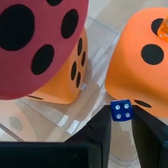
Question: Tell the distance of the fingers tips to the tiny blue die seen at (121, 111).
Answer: Distance is 0.3 in.

